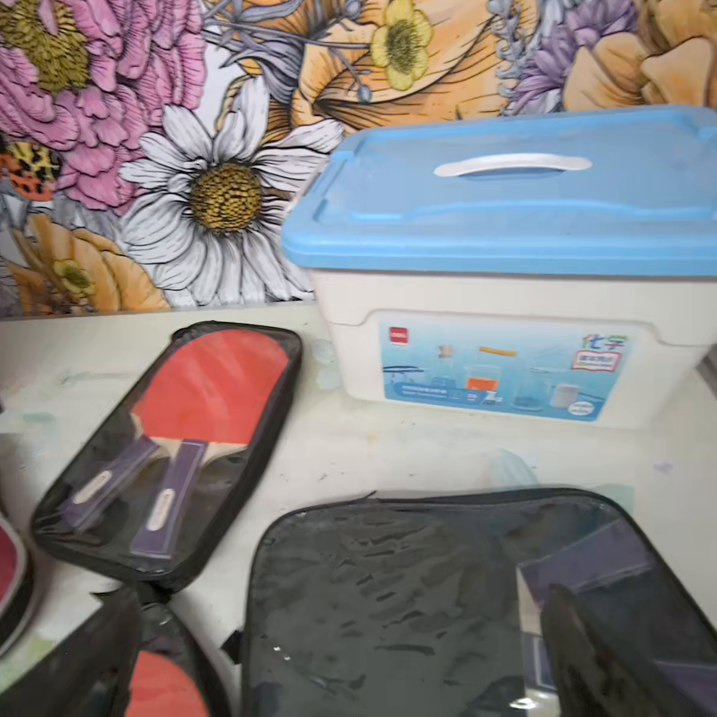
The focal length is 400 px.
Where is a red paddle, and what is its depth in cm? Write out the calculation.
Position in the image: (218, 379)
Edges: (134, 553), (241, 329)
Apparent span = sqrt((241 - 134)^2 + (553 - 329)^2) = 248 px
Real span ≈ 24.5 cm
Distance = focal length * real span / apparent span = 400 * 24.5 / 248 = 39.5 cm
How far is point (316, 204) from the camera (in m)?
0.325
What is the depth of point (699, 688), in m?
0.211
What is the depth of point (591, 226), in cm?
24.6
